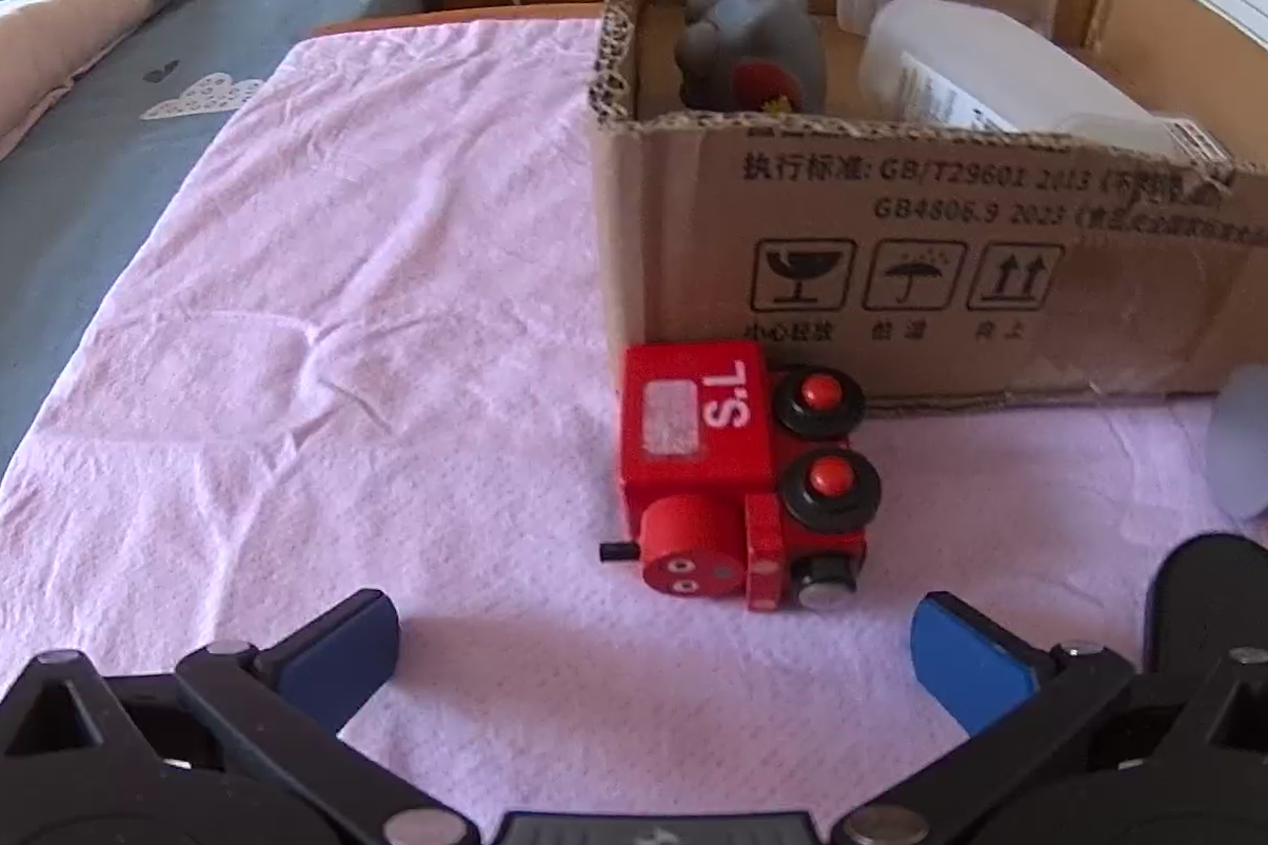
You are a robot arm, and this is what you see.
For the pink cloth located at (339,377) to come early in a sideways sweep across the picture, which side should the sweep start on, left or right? left
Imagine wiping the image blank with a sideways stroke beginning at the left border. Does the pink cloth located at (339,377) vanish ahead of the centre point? yes
